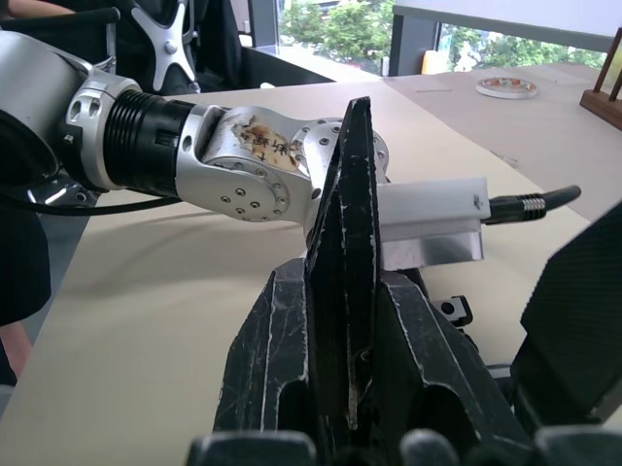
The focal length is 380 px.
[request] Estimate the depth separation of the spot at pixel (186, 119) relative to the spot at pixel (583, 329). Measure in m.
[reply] 0.114 meters.
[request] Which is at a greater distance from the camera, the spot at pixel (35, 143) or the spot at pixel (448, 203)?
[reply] The spot at pixel (35, 143).
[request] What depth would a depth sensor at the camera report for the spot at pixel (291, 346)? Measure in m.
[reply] 0.061 meters.
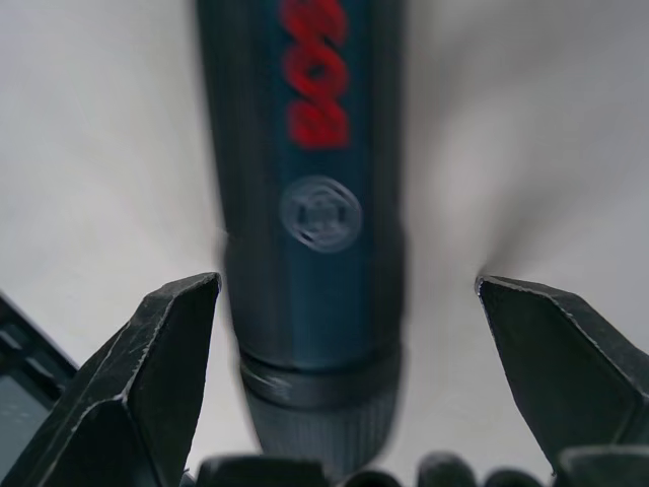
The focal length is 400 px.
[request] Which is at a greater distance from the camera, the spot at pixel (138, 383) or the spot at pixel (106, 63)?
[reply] The spot at pixel (106, 63).
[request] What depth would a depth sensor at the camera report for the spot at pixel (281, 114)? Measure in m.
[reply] 0.064 meters.
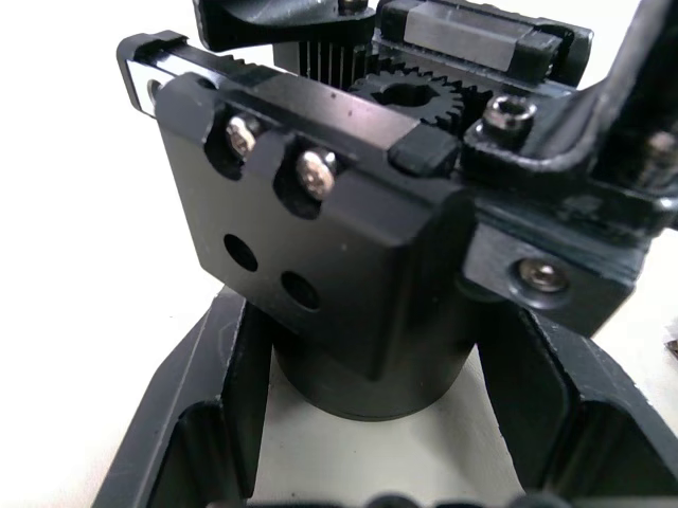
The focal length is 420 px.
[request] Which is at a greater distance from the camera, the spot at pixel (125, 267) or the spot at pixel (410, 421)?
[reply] The spot at pixel (125, 267).
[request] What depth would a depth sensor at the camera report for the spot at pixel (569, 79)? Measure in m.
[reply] 0.068 meters.
